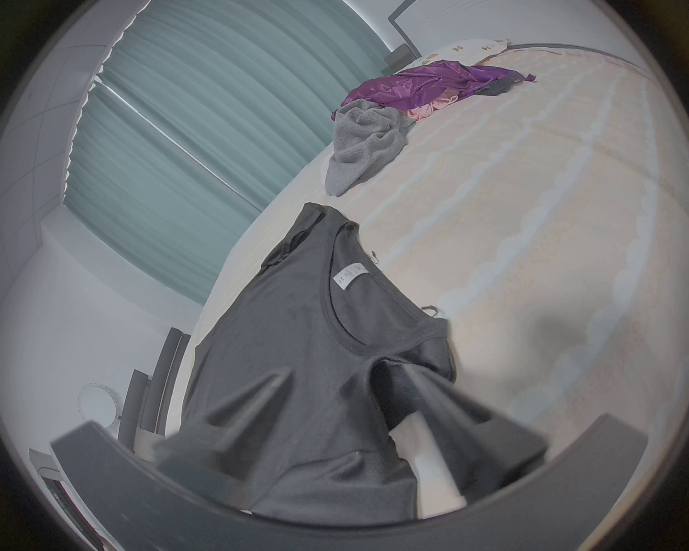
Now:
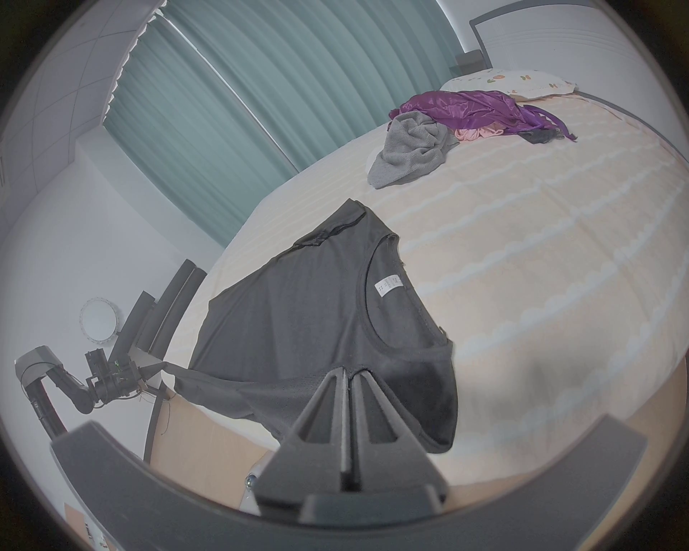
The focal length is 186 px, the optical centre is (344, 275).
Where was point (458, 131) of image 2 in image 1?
[410, 112]
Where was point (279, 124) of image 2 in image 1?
[230, 169]
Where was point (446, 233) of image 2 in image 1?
[448, 212]
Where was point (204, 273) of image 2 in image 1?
[189, 336]
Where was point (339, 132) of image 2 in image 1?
[291, 163]
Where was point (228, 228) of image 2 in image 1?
[205, 286]
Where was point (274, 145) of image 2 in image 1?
[231, 191]
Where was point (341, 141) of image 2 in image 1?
[295, 170]
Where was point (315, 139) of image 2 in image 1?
[269, 175]
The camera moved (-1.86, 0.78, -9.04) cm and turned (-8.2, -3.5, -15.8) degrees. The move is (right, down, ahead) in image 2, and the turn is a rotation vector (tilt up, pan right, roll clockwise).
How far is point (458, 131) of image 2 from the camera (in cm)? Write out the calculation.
Match in image 1: (410, 112)
Lens distortion: too large to triangulate
Estimated depth: about 34.5 cm
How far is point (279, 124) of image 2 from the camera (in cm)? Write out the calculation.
Match in image 1: (230, 169)
Lens distortion: too large to triangulate
Estimated depth: about 121.1 cm
